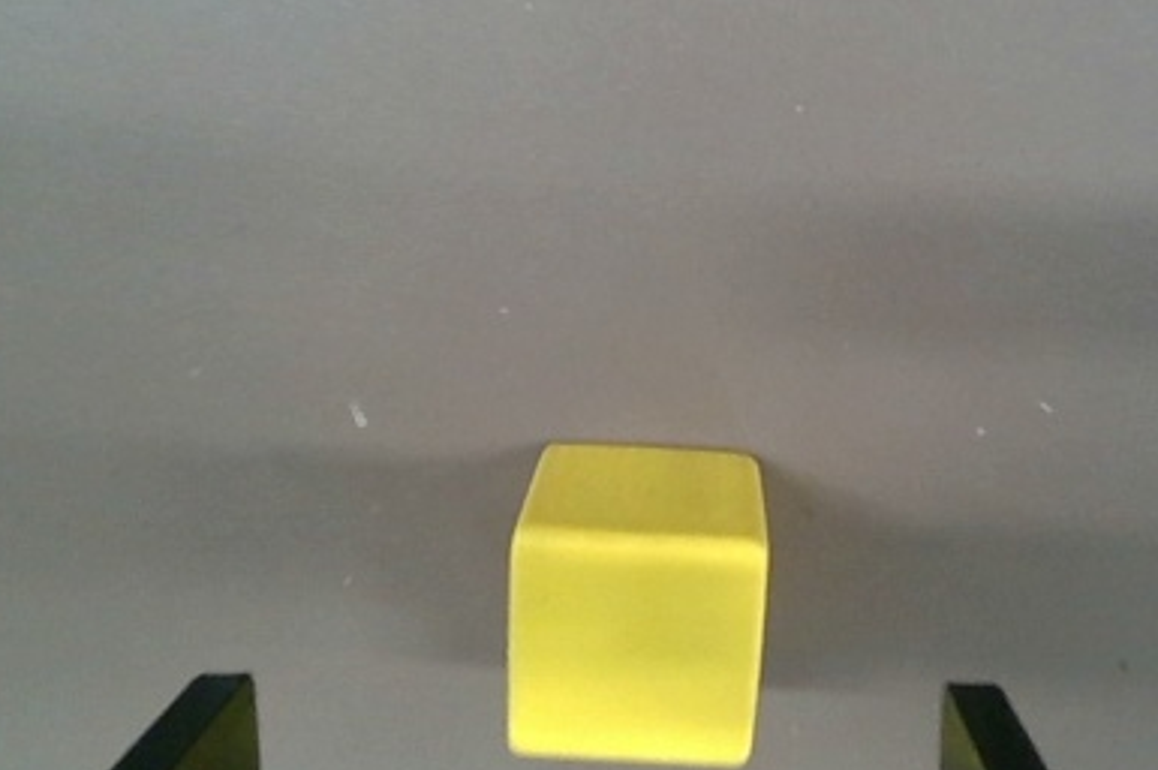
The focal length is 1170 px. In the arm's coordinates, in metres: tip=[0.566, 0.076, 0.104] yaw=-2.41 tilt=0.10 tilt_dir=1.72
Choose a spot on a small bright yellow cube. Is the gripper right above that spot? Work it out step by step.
Small bright yellow cube: at (636, 627)
Going straight down, the gripper lands at: (646, 530)
Gap right in the image ~ -0.002 m
Gap up in the image ~ -0.019 m
Image right, in the arm's axes = (cos(yaw), sin(yaw)) = (cos(-2.41), sin(-2.41)) = (-0.744, -0.668)
Image up, in the arm's axes = (-sin(yaw), cos(yaw)) = (0.668, -0.744)
Move = gap right * image right + gap up * image up = -0.002 * (-0.744, -0.668) + (-0.019) * (0.668, -0.744) = (-0.011, 0.015) m
Target = tip + move = (0.566, 0.076) + (-0.011, 0.015) = (0.555, 0.091) m
Distance to move = sqrt((-0.011)**2 + 0.015**2) = 0.019 m
Lined up (within 0.02 m)? 0.019 < 0.02, so yes
